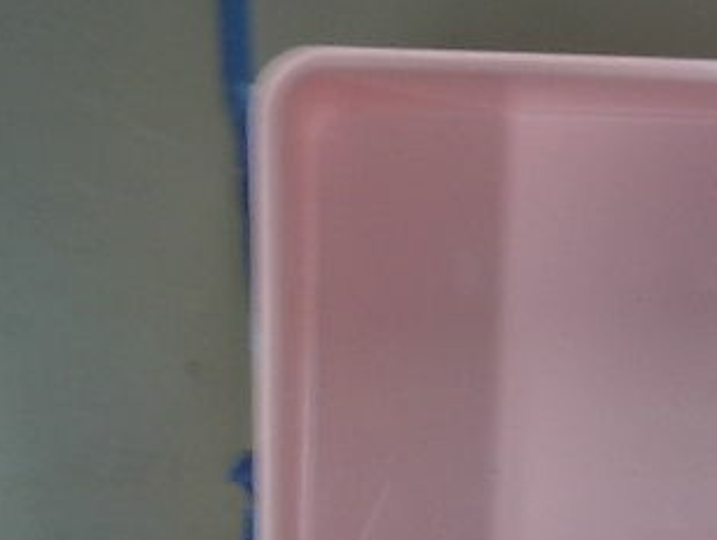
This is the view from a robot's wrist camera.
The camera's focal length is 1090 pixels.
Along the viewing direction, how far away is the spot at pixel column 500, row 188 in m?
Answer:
0.330
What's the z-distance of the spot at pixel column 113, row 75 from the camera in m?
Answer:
0.325
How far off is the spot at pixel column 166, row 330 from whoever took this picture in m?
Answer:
0.335
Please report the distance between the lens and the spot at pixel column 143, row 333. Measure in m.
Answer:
0.335
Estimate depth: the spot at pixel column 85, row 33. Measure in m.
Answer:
0.323
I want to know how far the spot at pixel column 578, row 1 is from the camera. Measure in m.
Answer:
0.325
